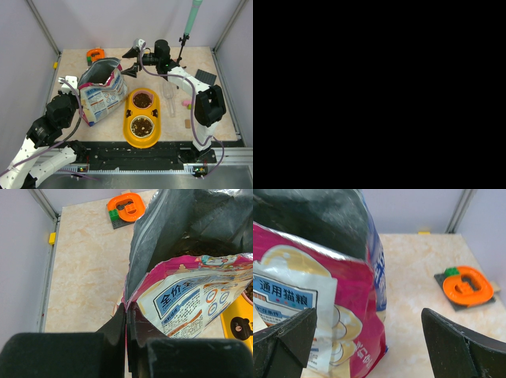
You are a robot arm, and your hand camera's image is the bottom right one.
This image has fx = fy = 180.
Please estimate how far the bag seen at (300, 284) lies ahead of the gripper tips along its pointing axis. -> 21mm
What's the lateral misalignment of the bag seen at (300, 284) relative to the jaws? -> left: 58mm
